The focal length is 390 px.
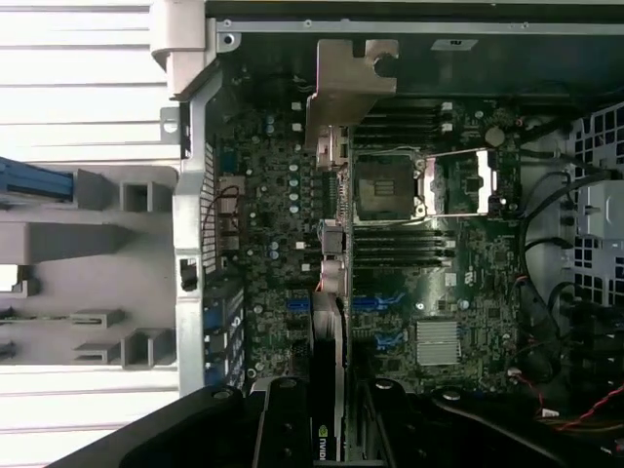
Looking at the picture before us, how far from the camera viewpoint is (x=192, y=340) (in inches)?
9.38

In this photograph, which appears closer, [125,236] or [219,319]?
[219,319]

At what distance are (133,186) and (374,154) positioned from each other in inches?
9.41

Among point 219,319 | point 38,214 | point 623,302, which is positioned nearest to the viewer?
point 219,319

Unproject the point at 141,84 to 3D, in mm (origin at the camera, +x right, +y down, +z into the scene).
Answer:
(-178, -162, 400)

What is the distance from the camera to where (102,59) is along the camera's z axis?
1.308ft

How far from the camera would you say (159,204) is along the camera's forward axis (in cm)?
38.0

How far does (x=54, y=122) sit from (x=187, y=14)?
0.26 m

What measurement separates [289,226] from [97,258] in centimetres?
20.7

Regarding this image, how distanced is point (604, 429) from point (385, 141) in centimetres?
32.1

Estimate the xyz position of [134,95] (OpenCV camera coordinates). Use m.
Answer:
(-0.186, -0.151, 0.401)

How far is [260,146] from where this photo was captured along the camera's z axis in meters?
0.39

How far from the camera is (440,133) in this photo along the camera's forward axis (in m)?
0.39

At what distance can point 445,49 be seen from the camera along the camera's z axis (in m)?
0.28

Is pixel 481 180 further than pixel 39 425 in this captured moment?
No

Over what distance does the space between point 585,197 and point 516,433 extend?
308 mm

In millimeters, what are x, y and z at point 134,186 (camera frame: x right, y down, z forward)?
(-171, -50, 368)

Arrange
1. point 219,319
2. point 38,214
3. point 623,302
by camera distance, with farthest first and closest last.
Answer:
point 38,214, point 623,302, point 219,319

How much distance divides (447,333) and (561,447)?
0.33 metres

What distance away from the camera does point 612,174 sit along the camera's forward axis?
338mm

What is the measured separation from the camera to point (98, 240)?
1.213ft

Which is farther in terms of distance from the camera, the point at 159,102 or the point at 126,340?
the point at 159,102

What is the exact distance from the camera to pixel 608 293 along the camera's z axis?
36.2 cm
